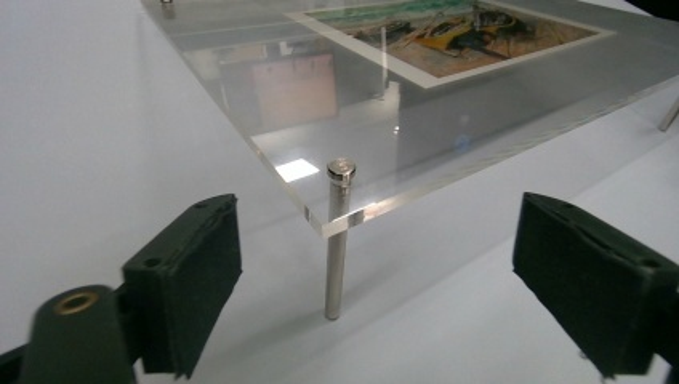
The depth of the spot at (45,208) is 141 mm.
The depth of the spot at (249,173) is 170 mm.
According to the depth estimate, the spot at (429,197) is 181 mm from the camera.
